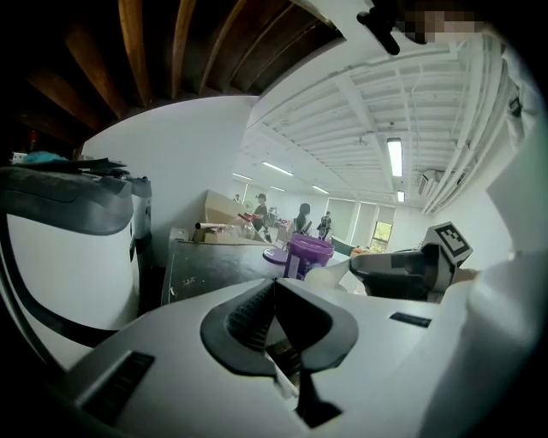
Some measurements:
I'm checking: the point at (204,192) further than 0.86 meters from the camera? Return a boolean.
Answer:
true
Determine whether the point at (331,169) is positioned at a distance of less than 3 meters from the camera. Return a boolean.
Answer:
false
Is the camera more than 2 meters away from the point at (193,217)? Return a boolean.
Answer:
false
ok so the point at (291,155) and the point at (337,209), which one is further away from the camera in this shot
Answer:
point at (337,209)
